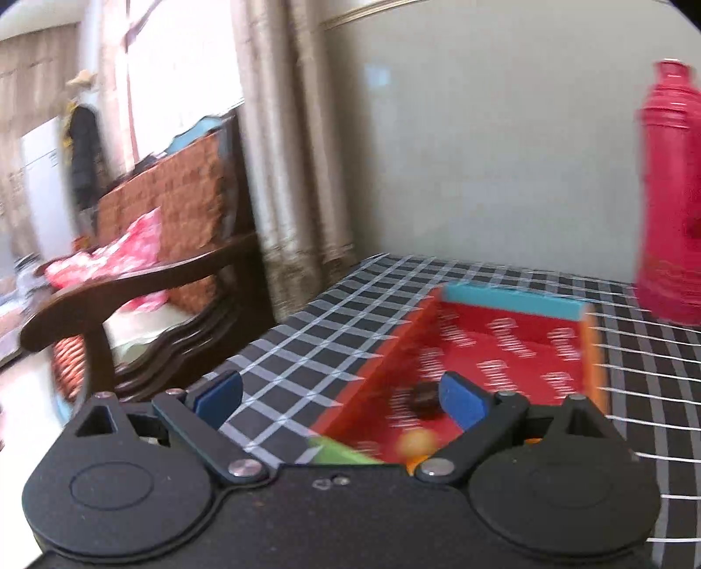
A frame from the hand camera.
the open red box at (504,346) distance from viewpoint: 0.310 m
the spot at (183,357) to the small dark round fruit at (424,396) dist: 0.556 m
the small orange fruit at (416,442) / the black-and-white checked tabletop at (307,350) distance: 0.196 m
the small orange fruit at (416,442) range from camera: 0.194 m
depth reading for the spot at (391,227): 0.649 m
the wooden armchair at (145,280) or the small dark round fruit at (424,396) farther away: the wooden armchair
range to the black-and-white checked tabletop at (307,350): 0.365 m
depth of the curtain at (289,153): 0.554 m
